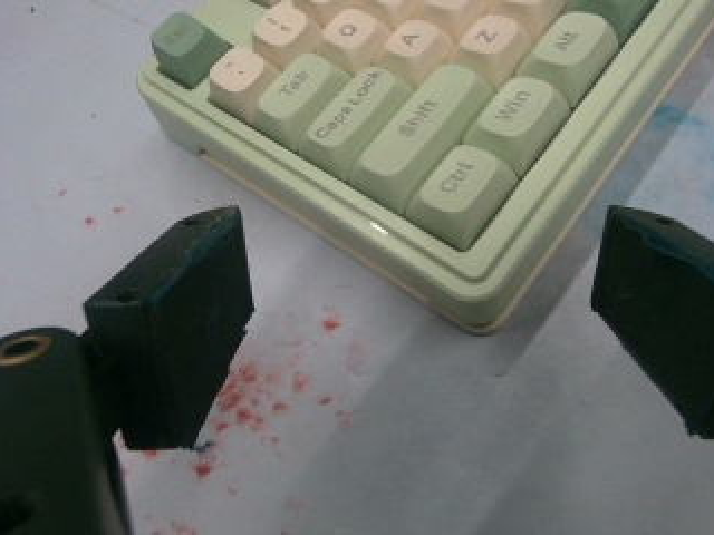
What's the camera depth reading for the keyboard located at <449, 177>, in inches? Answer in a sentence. It's about 4.3 in away.
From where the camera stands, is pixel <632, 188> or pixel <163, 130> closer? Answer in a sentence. Pixel <632, 188> is nearer the lens.
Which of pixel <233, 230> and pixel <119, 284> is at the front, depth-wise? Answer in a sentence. Pixel <119, 284> sits closer.
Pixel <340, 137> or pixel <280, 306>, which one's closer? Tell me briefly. Pixel <340, 137>, by the look of it.
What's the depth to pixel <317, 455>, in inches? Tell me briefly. 4.8 in from the camera.
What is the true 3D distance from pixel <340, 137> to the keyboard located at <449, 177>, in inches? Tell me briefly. Around 1.2 in.
